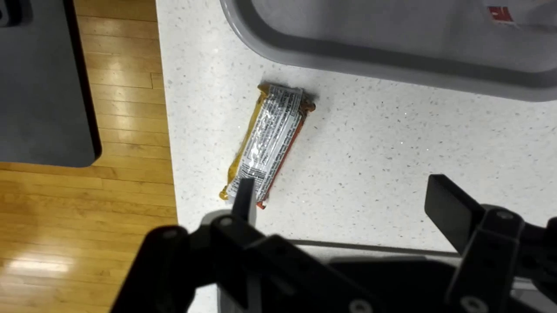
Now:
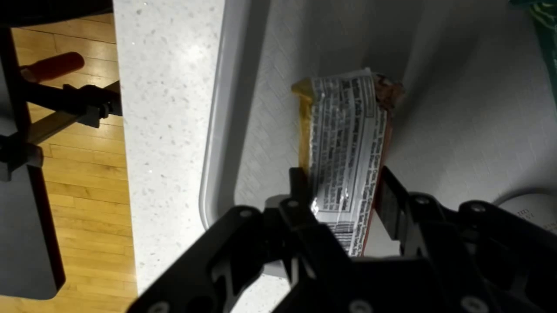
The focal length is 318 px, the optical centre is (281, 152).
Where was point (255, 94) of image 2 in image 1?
out of view
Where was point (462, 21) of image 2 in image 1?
out of view
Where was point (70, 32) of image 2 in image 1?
[91, 13]
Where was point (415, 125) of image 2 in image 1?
out of view
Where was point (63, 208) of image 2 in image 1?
[92, 190]
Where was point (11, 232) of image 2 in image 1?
[53, 88]
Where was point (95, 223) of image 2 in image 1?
[123, 204]
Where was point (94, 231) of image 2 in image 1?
[122, 212]
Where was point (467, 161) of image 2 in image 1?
out of view
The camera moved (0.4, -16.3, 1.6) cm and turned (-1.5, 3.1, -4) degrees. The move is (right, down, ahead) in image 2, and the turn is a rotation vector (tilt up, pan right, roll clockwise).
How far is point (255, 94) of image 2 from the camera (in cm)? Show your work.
In image 1: out of view, so can't triangulate
Estimated depth ≈ 18.2 cm
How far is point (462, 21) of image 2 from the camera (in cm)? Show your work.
In image 1: out of view, so can't triangulate
Estimated depth ≈ 16.1 cm
